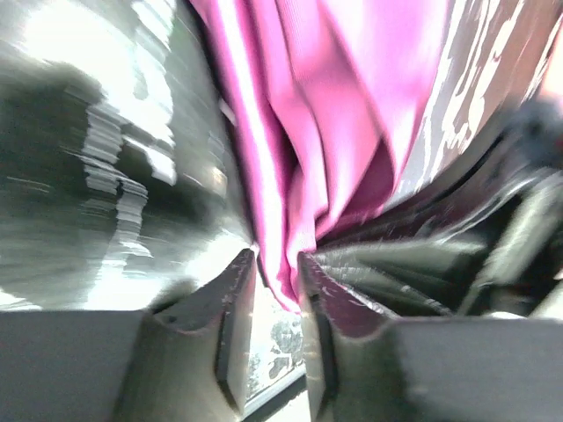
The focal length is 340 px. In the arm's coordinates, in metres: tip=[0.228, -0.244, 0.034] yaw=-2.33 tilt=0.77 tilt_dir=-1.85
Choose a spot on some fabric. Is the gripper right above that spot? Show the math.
Fabric: pixel (313, 182)
Going straight down, the gripper lands at: (254, 240)
Error right in the image: about 0.016 m
Error up in the image: about 0.032 m
Image right, in the arm's axes = (cos(yaw), sin(yaw)) = (cos(-2.33), sin(-2.33)) = (-0.688, -0.725)
Image up, in the arm's axes = (-sin(yaw), cos(yaw)) = (0.725, -0.688)
Move = error right * image right + error up * image up = 0.016 * (-0.688, -0.725) + 0.032 * (0.725, -0.688) = (0.012, -0.034) m
Goal = tip + move = (0.228, -0.244) + (0.012, -0.034) = (0.240, -0.278) m
Length of the move = sqrt(0.012^2 + (-0.034)^2) = 0.036 m
Lined up (within 0.02 m)? 0.036 >= 0.02, so no
